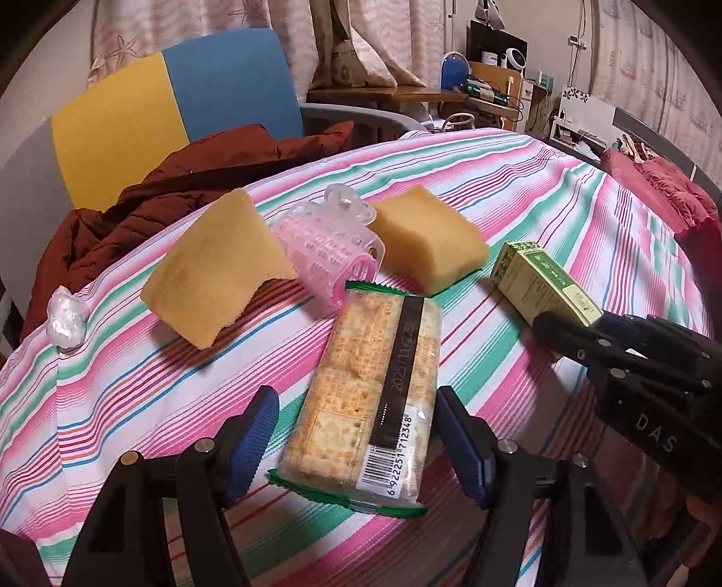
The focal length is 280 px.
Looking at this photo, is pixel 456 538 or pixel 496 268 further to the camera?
pixel 496 268

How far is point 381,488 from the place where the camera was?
7.9cm

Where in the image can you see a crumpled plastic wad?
[67,319]

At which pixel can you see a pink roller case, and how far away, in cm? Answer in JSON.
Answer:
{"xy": [334, 244], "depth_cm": 13.8}

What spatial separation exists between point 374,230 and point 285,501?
15.0 cm

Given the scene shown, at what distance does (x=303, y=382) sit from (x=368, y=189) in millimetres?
197

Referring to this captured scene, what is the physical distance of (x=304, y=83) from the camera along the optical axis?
77.9 centimetres

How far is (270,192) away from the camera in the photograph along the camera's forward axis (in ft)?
0.832

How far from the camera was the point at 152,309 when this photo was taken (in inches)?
4.21

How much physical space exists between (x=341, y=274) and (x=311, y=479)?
0.294 feet

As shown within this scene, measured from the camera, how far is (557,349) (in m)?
0.115

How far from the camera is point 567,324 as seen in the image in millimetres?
109

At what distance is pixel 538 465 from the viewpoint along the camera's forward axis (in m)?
0.063

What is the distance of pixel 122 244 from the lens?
0.266 meters

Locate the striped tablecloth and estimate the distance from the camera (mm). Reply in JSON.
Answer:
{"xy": [563, 211], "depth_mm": 233}

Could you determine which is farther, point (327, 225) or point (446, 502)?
point (327, 225)

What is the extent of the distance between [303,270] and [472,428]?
0.336 feet

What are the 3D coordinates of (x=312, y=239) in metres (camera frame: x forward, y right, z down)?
(0.140, -0.022, -0.039)

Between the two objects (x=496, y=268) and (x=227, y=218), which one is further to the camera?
(x=496, y=268)

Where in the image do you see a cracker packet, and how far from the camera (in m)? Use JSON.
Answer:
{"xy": [365, 393], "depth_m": 0.102}

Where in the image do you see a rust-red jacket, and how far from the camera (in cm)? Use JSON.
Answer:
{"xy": [150, 207], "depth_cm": 29.2}

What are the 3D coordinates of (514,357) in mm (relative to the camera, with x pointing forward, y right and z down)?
(130, 86, 23)
